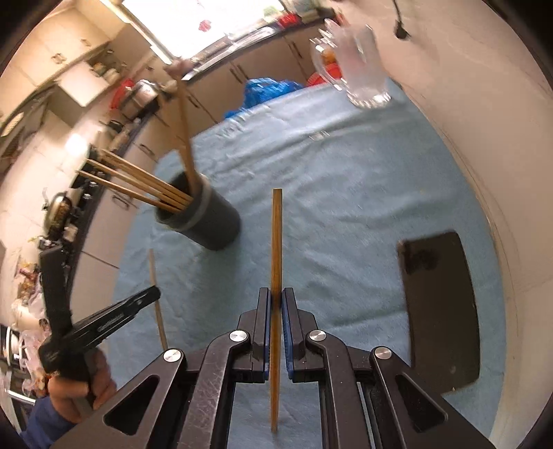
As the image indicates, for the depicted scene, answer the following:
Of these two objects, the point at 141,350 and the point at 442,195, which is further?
the point at 141,350

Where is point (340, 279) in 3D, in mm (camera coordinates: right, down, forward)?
(72, 44, 214)

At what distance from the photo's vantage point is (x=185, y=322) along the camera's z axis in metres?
0.280

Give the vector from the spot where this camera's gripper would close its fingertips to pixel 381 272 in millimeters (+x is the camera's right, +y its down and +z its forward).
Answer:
(111, -2, 68)

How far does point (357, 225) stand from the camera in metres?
0.231

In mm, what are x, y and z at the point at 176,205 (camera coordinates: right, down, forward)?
(-129, -45, 263)

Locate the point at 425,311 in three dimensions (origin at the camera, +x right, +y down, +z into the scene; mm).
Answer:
(143, 68, 152)

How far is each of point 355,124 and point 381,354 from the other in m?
0.342

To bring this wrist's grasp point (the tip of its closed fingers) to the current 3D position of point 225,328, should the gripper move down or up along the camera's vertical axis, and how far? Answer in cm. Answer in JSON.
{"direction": "down", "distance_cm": 7.8}

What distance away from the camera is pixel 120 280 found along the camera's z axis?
0.419 meters

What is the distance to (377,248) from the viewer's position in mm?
209

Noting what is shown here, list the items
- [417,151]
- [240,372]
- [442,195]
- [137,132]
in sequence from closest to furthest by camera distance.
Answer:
1. [240,372]
2. [442,195]
3. [417,151]
4. [137,132]

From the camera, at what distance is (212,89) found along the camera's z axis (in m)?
1.143

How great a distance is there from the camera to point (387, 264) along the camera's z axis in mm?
197

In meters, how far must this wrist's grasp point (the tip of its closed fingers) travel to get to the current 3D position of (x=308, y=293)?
0.104

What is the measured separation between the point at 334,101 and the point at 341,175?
0.208 meters

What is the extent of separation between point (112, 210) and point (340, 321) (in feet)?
4.060

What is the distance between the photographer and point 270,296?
117 millimetres

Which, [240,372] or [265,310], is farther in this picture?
[265,310]

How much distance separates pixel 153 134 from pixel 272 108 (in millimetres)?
1289

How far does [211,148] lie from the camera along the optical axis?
1.525 feet

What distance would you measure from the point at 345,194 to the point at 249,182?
0.163m

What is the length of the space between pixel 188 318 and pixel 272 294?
0.218 metres

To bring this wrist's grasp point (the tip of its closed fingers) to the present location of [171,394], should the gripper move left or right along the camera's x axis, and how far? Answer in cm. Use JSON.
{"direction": "left", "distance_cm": 3.3}

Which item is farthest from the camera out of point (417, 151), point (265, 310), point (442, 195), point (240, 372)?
point (417, 151)

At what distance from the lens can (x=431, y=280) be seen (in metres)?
0.161
